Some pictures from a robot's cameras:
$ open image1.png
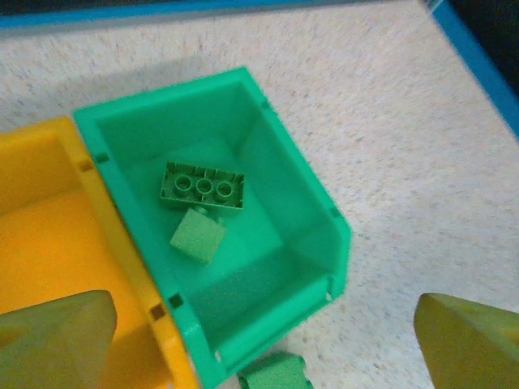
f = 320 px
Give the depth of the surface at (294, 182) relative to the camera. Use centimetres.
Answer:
22.0
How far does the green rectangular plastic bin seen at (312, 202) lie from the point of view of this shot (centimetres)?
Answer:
21.3
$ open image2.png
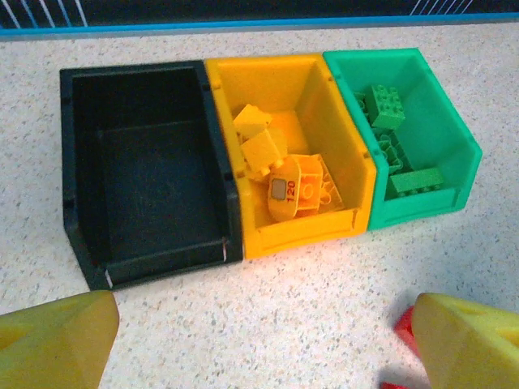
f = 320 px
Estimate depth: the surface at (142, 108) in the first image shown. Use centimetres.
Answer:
19.7
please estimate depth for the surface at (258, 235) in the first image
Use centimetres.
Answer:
26.6
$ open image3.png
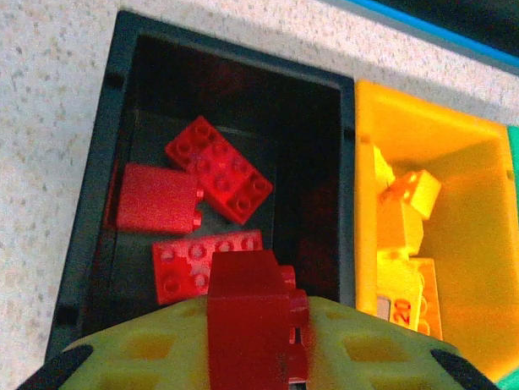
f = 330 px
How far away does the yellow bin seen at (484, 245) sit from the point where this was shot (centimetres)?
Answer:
21.2
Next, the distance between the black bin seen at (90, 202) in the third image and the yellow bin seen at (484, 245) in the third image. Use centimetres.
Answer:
22.8
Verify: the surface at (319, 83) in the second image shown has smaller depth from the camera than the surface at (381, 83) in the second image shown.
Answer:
Yes
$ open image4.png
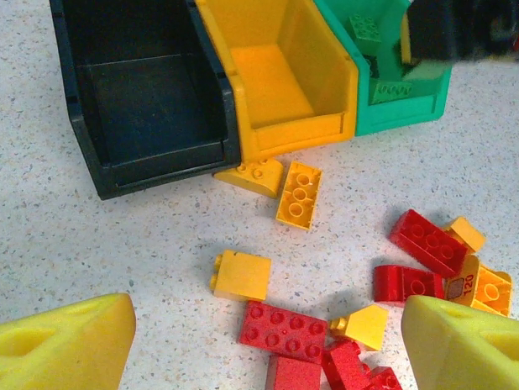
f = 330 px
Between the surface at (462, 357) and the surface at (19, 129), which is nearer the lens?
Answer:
surface at (462, 357)
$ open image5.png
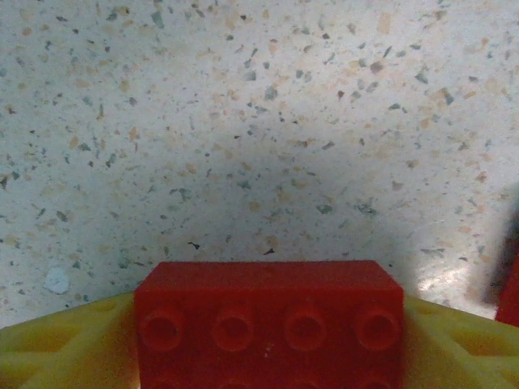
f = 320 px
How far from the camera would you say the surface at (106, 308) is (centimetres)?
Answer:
7.9
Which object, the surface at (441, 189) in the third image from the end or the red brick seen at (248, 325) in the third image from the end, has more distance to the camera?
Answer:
surface at (441, 189) in the third image from the end
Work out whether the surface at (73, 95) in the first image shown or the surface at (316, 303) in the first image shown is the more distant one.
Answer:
surface at (73, 95) in the first image shown
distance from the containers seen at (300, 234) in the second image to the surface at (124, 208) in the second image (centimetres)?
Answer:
16.5
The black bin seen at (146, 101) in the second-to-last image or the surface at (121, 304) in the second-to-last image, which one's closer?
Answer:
surface at (121, 304) in the second-to-last image
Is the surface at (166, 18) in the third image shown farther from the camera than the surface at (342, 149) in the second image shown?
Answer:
No
